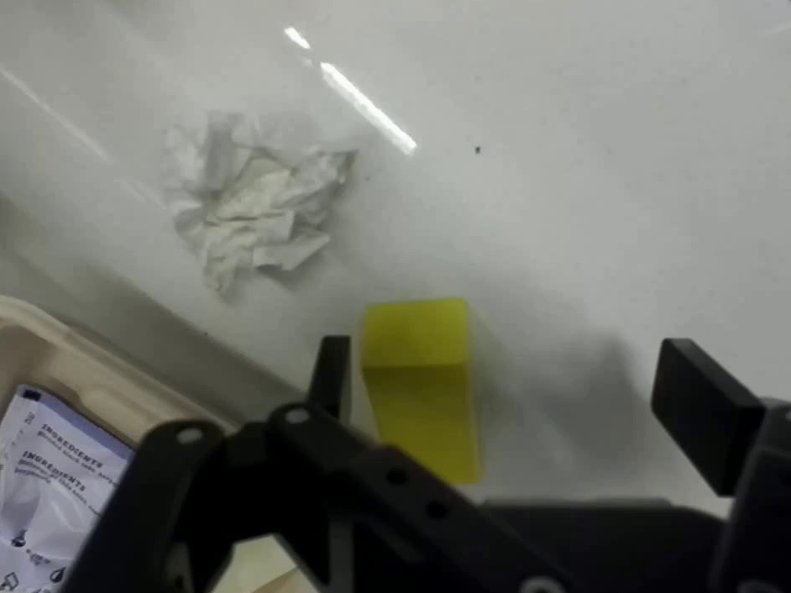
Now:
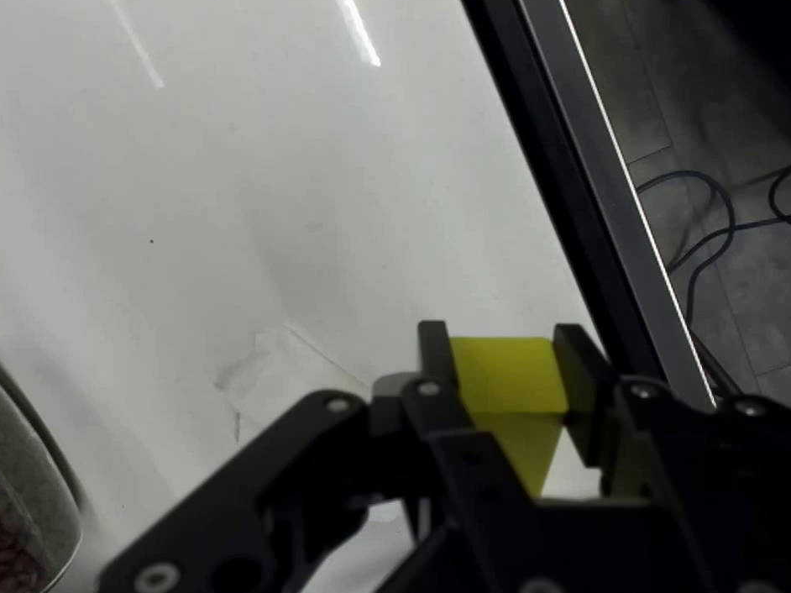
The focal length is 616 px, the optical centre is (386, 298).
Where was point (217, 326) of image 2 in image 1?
out of view
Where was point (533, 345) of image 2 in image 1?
moved
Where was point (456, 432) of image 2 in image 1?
on the gripper
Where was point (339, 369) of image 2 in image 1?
out of view
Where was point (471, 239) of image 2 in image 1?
out of view
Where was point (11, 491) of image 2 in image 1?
out of view
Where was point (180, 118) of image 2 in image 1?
out of view
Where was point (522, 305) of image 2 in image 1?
out of view
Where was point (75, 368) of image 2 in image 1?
out of view
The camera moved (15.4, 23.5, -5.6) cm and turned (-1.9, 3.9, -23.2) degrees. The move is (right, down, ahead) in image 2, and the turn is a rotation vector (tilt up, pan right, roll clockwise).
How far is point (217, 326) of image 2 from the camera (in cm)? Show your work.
Match in image 1: out of view, so can't triangulate
Estimated depth ≈ 31.3 cm
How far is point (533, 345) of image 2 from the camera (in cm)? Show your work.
Match in image 1: it moved, so can't triangulate
Estimated depth ≈ 16.6 cm
